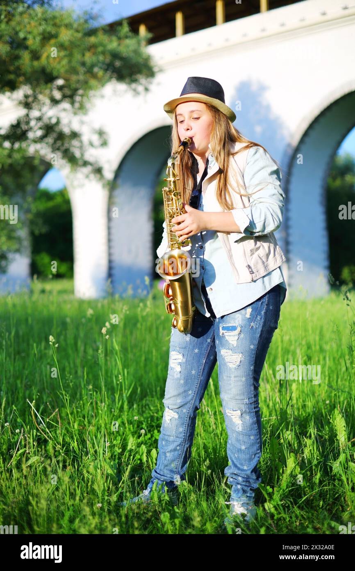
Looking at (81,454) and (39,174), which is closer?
(81,454)

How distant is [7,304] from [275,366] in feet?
8.62

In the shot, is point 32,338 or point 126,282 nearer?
point 32,338

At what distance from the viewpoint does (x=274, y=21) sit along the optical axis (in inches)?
401

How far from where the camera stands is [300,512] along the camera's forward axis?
2197 millimetres

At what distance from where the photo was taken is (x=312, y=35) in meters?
9.79

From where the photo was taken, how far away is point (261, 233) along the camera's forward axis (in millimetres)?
2037

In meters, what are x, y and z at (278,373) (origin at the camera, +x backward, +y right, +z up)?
(-3.26, 0.64, -0.55)

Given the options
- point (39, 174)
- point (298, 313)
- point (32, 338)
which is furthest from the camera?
point (39, 174)

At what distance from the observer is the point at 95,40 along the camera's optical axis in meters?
9.61

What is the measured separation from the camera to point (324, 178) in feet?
35.9

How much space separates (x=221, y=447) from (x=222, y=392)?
0.70 metres

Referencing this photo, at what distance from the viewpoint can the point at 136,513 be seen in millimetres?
2156

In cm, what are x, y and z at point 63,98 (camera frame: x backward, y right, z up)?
(-1030, -225, 370)

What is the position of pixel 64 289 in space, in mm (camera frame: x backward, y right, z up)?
(-15023, -3271, -124)

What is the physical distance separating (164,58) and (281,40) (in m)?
2.80

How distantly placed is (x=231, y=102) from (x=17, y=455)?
1004cm

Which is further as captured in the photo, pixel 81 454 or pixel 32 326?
pixel 32 326

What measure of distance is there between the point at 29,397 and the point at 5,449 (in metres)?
0.73

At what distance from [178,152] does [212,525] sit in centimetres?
153

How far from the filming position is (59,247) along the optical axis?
75.0ft

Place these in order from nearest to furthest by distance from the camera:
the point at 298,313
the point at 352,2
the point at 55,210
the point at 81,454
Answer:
the point at 81,454 → the point at 298,313 → the point at 352,2 → the point at 55,210

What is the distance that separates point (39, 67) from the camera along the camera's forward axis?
894cm
